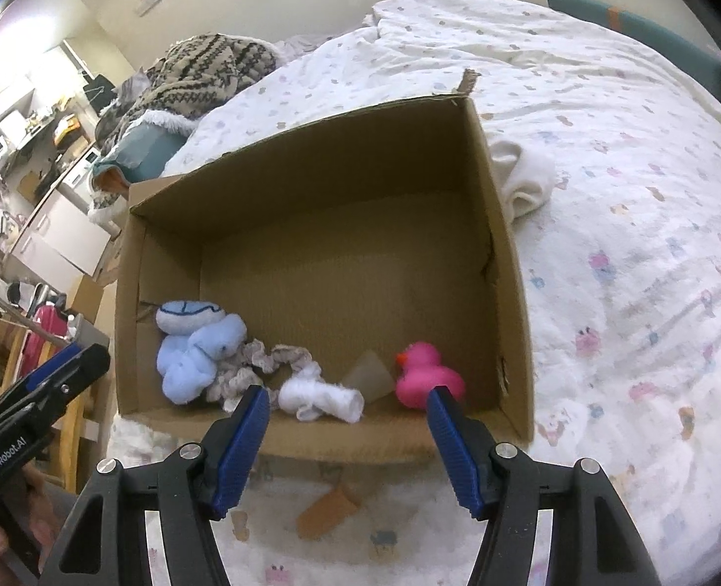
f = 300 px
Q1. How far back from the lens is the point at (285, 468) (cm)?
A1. Depth: 20.5 centimeters.

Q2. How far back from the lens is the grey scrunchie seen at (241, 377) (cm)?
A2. Depth: 22.0 centimeters.

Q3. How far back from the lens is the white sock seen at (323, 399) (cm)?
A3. Depth: 18.7 centimeters.

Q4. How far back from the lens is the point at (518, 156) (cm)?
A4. Depth: 22.0 centimeters.

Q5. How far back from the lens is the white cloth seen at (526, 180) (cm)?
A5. Depth: 21.4 centimeters.

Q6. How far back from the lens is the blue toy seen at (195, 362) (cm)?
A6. Depth: 20.5 centimeters.

